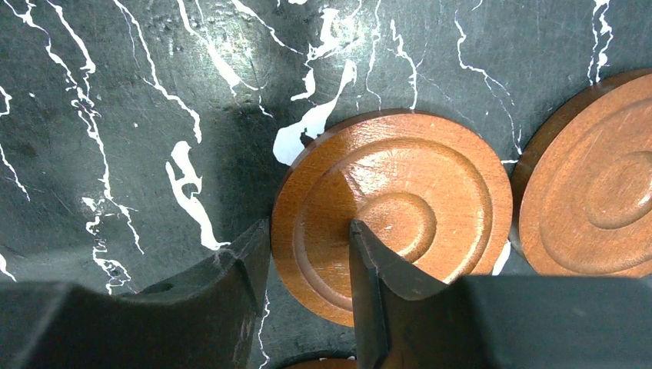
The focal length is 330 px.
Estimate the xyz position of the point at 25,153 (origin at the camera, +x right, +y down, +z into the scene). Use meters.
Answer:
(-0.118, -0.013, 0.129)

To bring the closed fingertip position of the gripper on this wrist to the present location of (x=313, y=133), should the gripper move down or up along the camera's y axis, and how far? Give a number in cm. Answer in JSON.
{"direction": "up", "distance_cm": 4.0}

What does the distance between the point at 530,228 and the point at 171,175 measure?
0.164 meters

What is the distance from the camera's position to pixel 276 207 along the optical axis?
14.0 cm

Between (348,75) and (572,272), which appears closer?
(348,75)

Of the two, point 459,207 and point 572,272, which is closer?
point 459,207

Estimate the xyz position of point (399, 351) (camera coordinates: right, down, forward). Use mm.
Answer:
(13, 30, 61)

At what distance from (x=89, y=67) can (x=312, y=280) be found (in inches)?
4.81

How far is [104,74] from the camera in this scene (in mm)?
121

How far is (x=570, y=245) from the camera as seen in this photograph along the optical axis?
165 millimetres

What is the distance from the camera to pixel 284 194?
138mm

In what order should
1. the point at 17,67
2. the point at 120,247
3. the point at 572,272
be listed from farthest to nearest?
the point at 572,272, the point at 120,247, the point at 17,67

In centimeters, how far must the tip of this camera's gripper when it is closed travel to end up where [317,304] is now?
3.9

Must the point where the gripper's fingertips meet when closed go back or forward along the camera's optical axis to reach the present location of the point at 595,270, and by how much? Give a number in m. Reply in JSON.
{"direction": "forward", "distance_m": 0.022}

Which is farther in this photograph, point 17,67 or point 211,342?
point 17,67

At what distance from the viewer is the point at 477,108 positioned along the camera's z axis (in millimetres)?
140

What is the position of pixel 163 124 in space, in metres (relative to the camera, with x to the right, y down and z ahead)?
(-0.064, -0.025, 0.130)

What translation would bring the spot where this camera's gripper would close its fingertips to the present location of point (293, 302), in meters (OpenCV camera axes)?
(-0.009, 0.042, 0.022)

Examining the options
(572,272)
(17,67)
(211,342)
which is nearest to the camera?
(211,342)

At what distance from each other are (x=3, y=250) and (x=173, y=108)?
0.102 meters

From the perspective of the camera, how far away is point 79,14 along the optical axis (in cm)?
11.3

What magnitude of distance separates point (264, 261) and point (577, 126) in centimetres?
14.1

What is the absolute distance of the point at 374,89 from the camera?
133mm

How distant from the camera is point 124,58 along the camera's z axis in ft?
0.391

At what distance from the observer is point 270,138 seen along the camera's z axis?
136 millimetres

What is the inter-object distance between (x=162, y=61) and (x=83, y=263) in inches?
3.93

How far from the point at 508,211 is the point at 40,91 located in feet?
0.643
